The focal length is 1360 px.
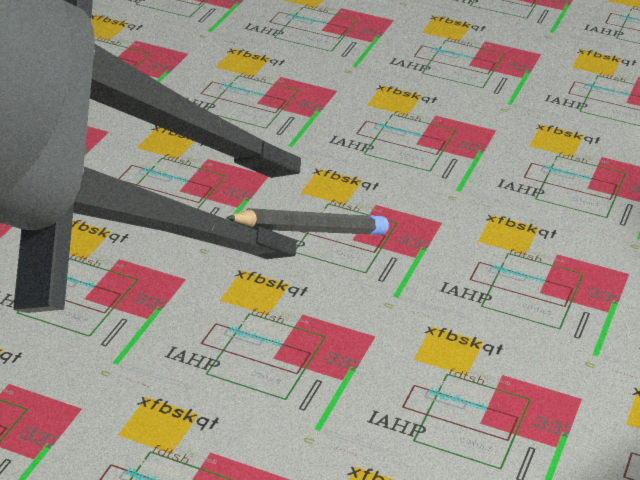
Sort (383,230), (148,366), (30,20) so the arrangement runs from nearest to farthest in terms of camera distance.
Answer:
(30,20)
(383,230)
(148,366)

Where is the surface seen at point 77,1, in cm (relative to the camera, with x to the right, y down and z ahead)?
(-6.8, -6.7, 38.3)

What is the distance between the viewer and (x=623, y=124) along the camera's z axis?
223.5 cm

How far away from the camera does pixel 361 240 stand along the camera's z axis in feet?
6.41

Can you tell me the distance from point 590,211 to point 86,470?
0.87 m

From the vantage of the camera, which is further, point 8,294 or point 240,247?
point 8,294

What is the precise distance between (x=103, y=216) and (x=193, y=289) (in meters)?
1.46

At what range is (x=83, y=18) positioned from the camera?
1.227ft

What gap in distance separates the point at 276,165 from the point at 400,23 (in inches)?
81.28

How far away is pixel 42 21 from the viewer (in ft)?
1.09

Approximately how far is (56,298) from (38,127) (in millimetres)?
54

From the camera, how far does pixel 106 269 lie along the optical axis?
73.91 inches

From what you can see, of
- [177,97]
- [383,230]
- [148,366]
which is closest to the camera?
[177,97]

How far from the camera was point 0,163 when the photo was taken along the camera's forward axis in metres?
0.33

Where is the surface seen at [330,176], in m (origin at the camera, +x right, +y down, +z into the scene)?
(0.016, -0.097, 2.080)

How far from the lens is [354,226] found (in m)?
0.49

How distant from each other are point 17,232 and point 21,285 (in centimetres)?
160.4

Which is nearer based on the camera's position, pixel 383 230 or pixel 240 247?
pixel 240 247

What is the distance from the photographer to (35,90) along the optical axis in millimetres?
329

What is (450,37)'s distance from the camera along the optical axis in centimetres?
244.7

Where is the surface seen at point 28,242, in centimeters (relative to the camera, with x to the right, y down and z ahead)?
(-8.0, 0.1, 37.3)

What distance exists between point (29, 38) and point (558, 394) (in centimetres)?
145.8
